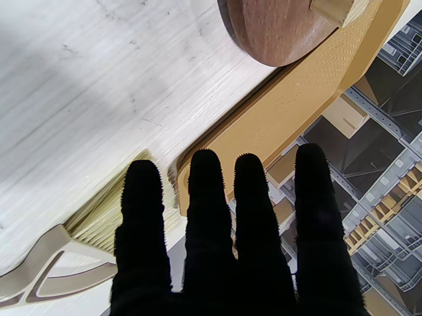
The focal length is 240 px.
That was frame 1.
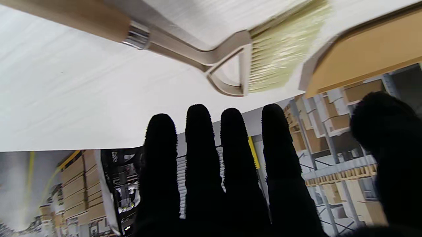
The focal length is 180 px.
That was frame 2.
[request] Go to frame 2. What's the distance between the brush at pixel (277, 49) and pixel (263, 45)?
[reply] I'd say 23 mm.
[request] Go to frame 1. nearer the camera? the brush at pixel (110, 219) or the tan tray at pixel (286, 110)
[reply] The brush is closer to the camera.
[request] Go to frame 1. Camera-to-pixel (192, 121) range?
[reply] Approximately 189 mm.
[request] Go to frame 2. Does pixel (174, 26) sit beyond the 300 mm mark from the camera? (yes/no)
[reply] No
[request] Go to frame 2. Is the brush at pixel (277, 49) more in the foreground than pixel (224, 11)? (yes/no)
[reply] No
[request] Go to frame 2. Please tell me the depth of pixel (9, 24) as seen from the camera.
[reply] 129 mm or so.
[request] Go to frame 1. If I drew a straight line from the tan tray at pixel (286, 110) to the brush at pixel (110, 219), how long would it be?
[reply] Looks like 242 mm.
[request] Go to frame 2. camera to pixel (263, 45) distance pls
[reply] Roughly 215 mm from the viewpoint.
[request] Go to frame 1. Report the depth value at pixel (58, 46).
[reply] It's 92 mm away.
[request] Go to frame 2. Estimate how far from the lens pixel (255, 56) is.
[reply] Its depth is about 234 mm.
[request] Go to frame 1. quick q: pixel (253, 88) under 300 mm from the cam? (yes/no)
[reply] Yes
